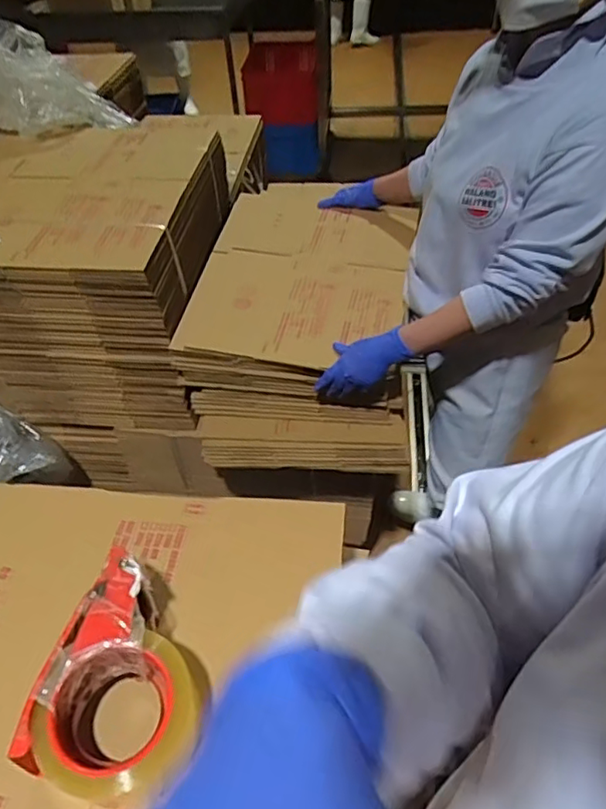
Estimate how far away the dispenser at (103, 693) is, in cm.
42.4
